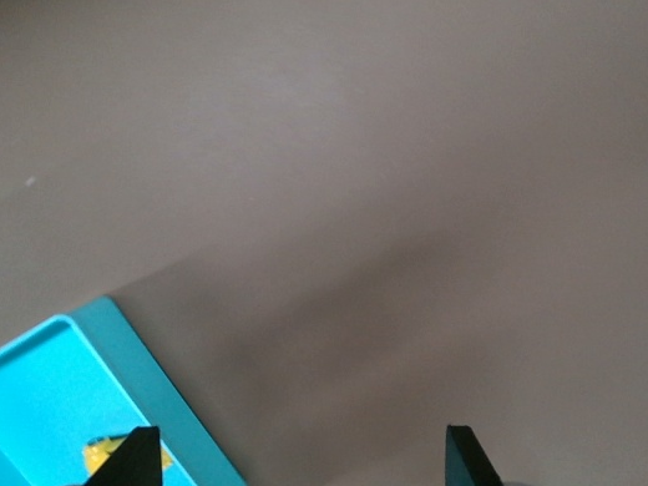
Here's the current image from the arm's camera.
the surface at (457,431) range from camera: 139 millimeters
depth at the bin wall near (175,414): 532 millimeters
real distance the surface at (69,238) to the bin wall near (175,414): 227 millimeters
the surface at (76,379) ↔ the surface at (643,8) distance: 758 millimeters
